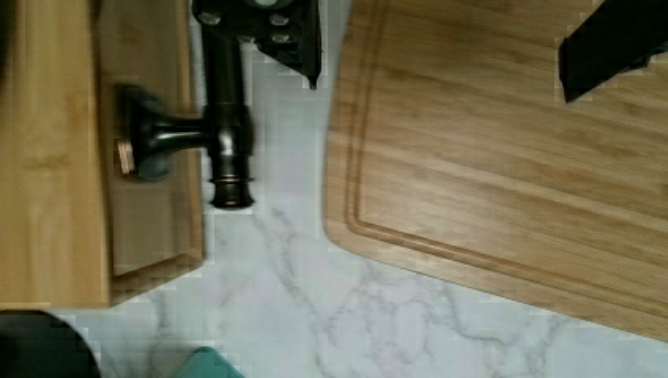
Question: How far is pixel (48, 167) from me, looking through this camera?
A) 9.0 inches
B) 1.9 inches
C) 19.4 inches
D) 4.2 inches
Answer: A

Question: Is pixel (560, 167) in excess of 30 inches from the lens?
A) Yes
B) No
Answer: B

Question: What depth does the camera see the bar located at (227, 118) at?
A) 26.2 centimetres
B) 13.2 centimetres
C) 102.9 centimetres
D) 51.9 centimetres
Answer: A

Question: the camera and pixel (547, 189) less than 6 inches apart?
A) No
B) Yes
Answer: A

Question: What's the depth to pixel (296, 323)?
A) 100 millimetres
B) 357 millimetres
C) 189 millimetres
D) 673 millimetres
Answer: B

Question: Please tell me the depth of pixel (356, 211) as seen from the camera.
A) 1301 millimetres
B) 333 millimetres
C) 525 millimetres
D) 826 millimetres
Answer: B

